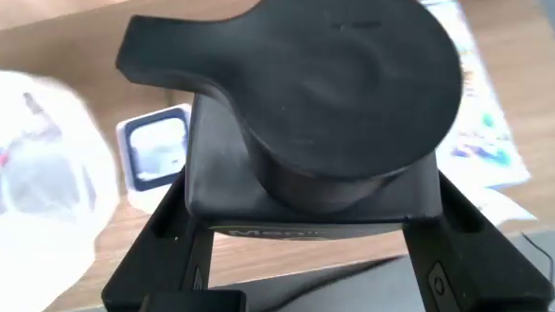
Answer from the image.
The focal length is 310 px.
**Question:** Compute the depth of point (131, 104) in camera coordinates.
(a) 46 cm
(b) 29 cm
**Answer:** a

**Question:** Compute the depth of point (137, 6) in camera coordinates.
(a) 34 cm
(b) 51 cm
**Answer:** b

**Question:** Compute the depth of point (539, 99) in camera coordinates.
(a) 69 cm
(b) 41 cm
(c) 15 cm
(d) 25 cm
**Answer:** b

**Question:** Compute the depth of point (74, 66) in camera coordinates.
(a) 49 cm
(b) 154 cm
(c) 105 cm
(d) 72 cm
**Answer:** a

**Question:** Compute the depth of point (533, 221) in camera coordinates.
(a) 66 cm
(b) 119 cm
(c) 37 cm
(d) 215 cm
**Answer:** c

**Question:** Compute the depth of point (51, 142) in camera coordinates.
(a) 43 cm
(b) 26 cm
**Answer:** a

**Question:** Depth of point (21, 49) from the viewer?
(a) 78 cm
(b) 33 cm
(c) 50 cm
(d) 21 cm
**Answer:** c

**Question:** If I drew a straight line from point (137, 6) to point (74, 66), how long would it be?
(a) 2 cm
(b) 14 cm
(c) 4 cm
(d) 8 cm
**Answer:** b

